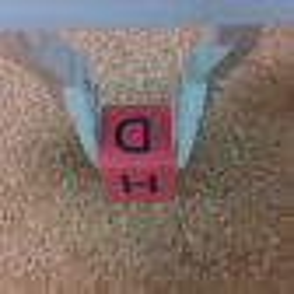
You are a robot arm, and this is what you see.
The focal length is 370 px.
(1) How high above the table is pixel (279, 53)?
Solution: 0.0 centimetres
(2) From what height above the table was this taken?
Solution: 17.5 centimetres
